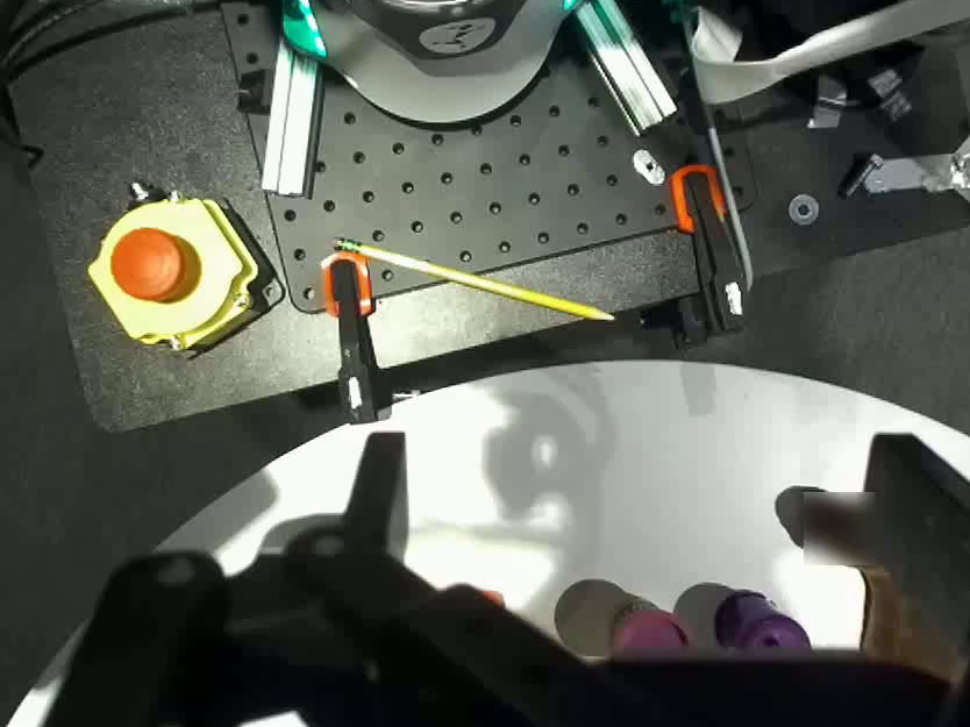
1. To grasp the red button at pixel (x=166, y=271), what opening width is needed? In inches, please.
1.6 in
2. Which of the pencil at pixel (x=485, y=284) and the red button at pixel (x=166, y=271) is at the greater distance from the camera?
the pencil
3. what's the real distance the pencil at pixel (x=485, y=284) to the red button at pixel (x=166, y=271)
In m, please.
0.188 m
